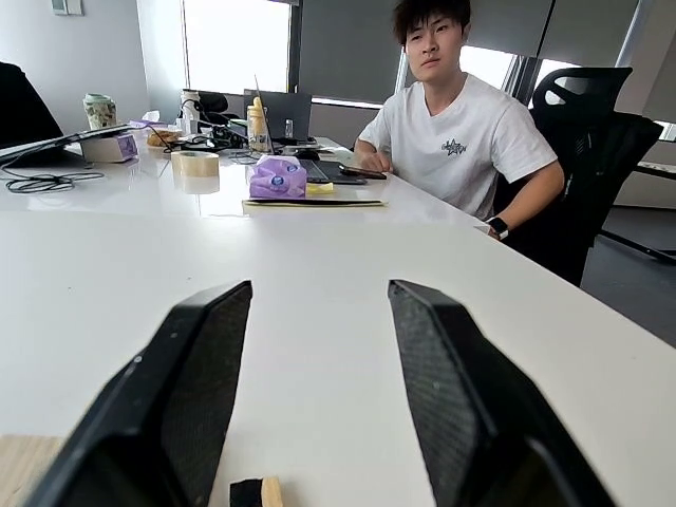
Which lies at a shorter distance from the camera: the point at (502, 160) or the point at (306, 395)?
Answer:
the point at (306, 395)
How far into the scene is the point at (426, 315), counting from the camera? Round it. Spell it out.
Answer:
three inches
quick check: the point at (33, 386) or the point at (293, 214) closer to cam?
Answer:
the point at (33, 386)
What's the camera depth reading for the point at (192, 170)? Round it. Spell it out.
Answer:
thirty inches
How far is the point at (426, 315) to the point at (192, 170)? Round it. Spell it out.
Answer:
thirty-two inches
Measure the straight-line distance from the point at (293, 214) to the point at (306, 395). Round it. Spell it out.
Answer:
sixteen inches
